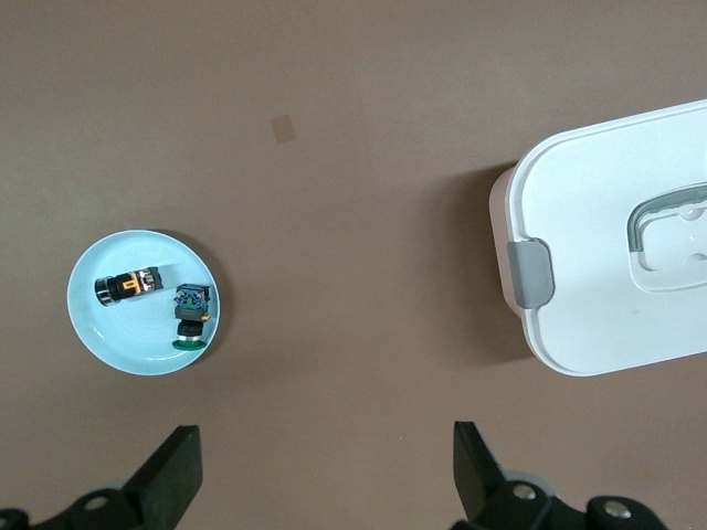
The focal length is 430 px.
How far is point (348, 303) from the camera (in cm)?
54.9
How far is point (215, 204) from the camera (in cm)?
52.4
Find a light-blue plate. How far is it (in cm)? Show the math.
Pixel: (130, 334)
Edge pixels: (67, 302), (218, 302)
Apparent size = 218 - 67 = 151 px
Real size: about 18.4 cm
Distance = focal length * real size / apparent size = 430 * 18.4 / 151 = 52.4 cm
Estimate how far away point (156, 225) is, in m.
0.53
